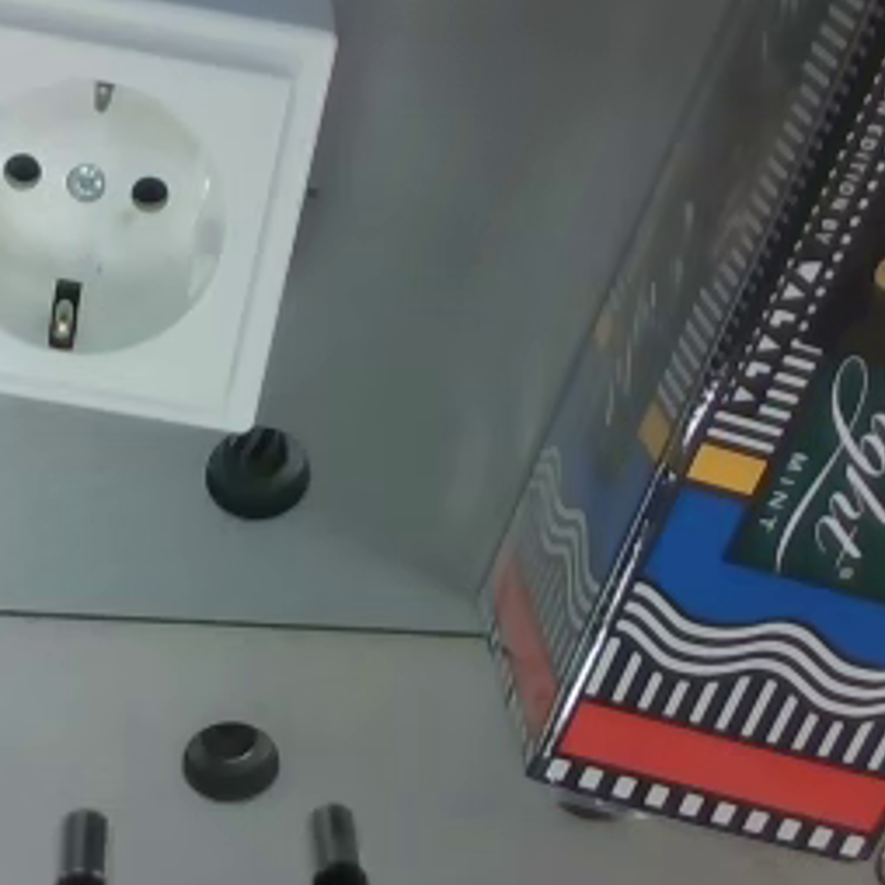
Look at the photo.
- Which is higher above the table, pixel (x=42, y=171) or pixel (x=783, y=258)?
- pixel (x=783, y=258)
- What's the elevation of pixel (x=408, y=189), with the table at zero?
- 0.0 cm
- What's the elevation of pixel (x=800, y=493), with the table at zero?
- 6.0 cm
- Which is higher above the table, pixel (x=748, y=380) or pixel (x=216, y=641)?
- pixel (x=748, y=380)
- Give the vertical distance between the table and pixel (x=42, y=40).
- 4.9 cm
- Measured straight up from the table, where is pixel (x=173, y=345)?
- 5.0 cm
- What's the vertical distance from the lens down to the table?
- 33.3 cm
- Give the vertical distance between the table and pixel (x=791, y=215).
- 5.9 cm
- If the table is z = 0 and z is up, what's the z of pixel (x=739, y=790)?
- 6.1 cm
